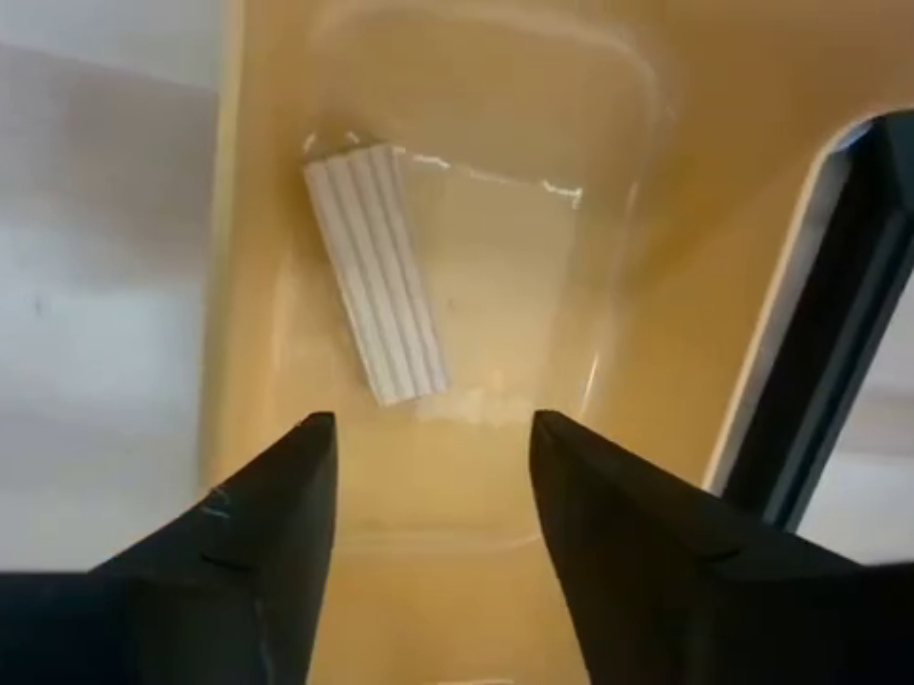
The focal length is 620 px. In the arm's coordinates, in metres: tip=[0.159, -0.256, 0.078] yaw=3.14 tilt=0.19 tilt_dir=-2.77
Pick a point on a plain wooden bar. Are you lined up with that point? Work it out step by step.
Plain wooden bar: pixel (376, 280)
Spot straight below the gripper: (384, 334)
Gap right in the picture ≈ -0.002 m
Gap up in the picture ≈ 0.016 m
Picture right, in the arm's axes = (cos(yaw), sin(yaw)) = (cos(3.14), sin(3.14)) = (-1.000, 0.002)
Picture up, in the arm's axes = (-sin(yaw), cos(yaw)) = (-0.002, -1.000)
Move = gap right × picture right + gap up × picture up = -0.002 × (-1.000, 0.002) + 0.016 × (-0.002, -1.000) = (0.002, -0.016) m
Goal = tip + move = (0.159, -0.256) + (0.002, -0.016) = (0.161, -0.272) m
Distance to move = √(0.002² + (-0.016)²) = 0.016 m
Lined up (within 0.02 m)? 0.016 < 0.02, so yes
